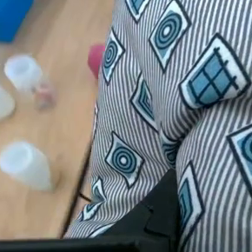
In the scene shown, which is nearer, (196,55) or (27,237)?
(196,55)

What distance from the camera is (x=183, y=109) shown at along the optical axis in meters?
0.088

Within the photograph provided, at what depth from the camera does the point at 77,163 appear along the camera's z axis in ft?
1.066

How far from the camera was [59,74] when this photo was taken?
38.0 centimetres

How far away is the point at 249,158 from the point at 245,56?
0.029 metres

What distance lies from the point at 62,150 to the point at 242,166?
282mm

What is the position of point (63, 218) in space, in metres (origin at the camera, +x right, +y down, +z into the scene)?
(-0.060, 0.093, 0.300)

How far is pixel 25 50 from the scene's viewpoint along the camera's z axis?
0.402 m

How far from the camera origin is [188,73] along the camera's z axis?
87 millimetres

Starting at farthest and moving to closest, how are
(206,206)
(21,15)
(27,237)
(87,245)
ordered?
1. (21,15)
2. (27,237)
3. (206,206)
4. (87,245)

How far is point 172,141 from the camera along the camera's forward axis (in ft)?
0.318

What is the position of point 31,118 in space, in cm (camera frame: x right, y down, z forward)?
(-10.7, -0.9, 35.6)

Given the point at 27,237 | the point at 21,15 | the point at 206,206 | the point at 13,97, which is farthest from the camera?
the point at 21,15

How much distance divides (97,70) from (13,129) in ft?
0.379

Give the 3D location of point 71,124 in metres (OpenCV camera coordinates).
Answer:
(-0.061, -0.001, 0.347)

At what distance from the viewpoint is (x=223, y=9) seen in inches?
3.28

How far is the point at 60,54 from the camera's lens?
395 millimetres

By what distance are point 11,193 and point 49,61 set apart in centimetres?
17.1

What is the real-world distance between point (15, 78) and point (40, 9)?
6.46 inches

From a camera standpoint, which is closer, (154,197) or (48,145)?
(154,197)

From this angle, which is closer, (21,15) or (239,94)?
(239,94)

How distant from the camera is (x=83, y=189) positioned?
0.312 metres
